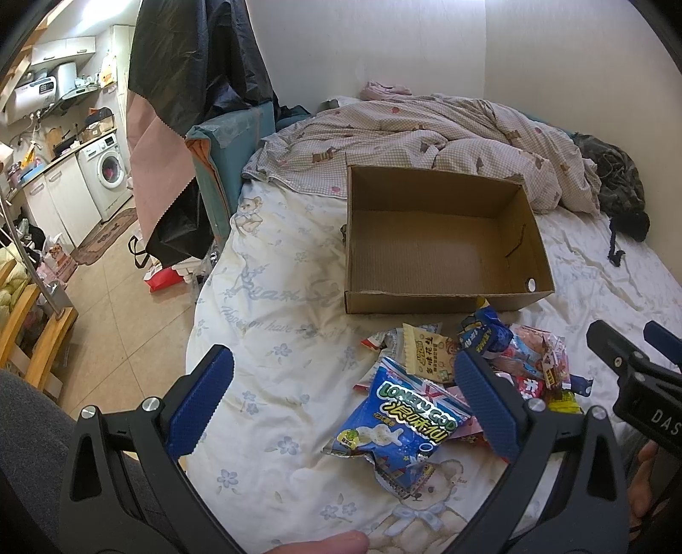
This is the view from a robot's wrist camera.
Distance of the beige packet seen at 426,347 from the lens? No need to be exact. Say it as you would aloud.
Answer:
Twenty-five centimetres.
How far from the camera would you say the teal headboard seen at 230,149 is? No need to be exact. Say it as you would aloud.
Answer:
Fifty-four centimetres.
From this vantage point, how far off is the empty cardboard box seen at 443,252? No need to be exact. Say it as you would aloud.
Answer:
Thirty-nine centimetres.
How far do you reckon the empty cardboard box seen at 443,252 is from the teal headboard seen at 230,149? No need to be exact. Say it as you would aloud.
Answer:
Fifty-three centimetres.
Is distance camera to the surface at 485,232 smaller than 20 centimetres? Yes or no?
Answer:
No.
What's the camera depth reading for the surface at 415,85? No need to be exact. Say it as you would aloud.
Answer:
One hundred thirty-seven centimetres.
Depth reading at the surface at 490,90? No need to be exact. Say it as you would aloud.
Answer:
One hundred thirty-two centimetres.
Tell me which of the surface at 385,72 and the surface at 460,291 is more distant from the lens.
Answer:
The surface at 385,72.
